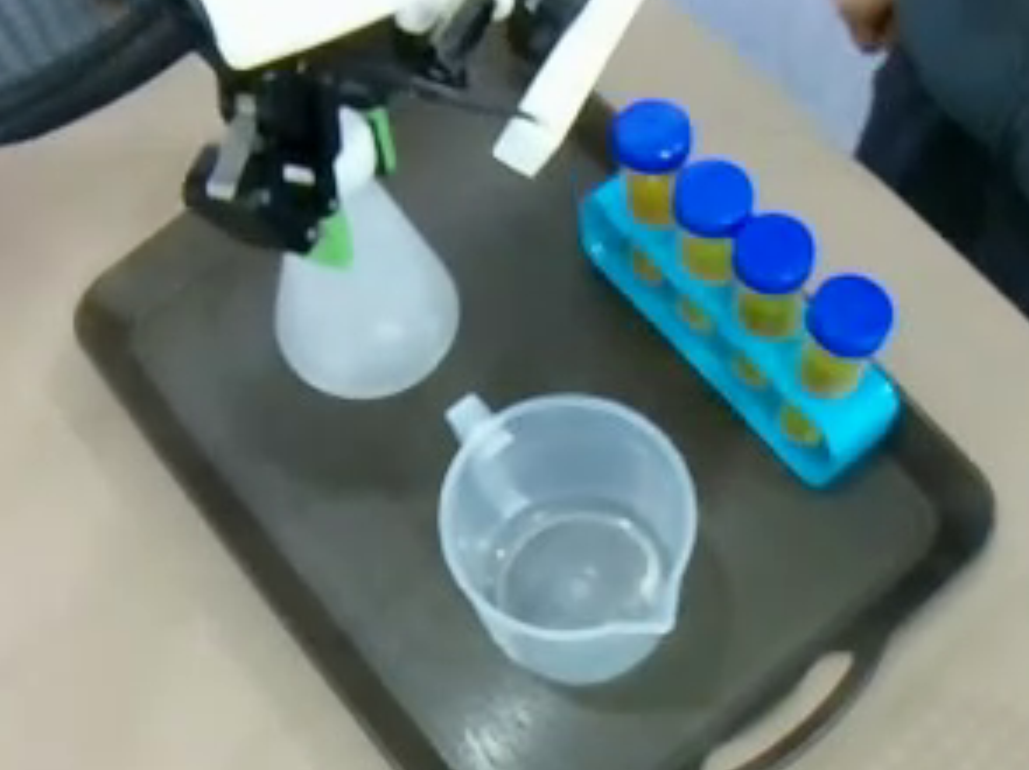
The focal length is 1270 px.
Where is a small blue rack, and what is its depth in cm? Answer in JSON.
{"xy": [754, 369], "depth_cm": 56.6}
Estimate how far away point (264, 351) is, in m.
0.623
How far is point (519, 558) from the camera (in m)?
0.565
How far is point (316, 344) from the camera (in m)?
0.539
